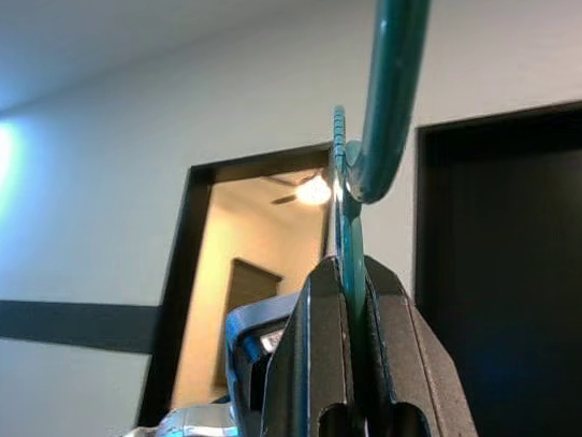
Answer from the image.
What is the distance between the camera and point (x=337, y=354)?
7.1 cm
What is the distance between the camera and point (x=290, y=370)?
7.1 cm
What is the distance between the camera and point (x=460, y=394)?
6.6 cm
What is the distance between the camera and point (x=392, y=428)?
6.6 cm
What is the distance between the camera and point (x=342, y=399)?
6.6 cm
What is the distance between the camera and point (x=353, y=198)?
7.8 cm
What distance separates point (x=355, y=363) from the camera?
7.9 cm
